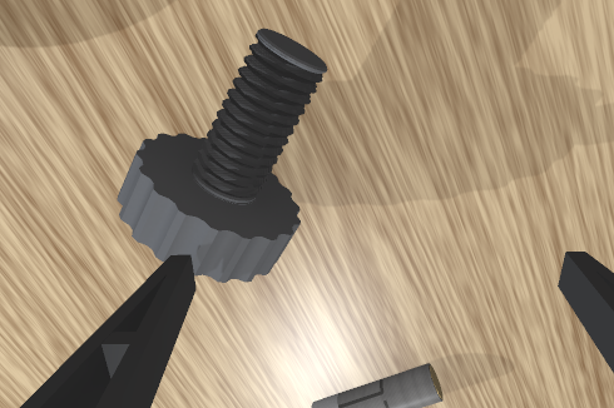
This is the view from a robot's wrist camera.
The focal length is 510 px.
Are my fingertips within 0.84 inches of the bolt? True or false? false
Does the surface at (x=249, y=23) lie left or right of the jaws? left
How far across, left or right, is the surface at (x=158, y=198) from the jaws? 2 inches left
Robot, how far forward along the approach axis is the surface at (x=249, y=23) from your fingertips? 2 inches
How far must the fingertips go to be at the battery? 4 inches
